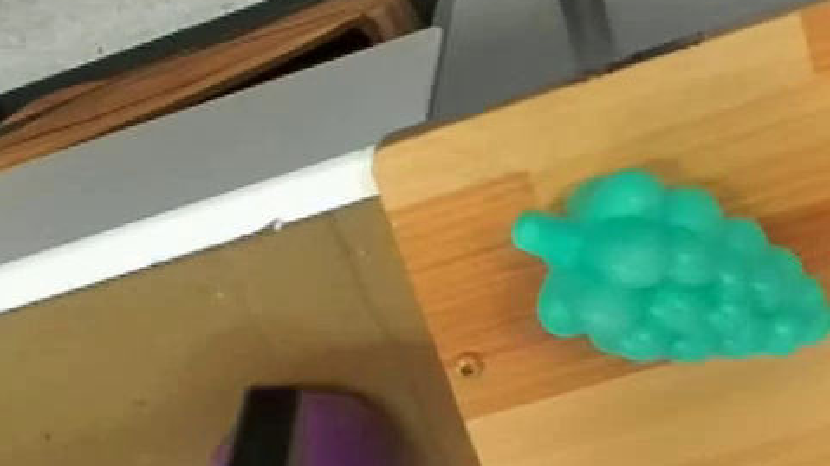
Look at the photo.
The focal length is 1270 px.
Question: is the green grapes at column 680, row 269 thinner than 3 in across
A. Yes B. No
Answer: A.

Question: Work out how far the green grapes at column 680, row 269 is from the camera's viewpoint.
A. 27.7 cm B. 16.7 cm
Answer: A.

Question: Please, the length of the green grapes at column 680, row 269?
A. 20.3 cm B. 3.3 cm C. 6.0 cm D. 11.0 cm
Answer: C.

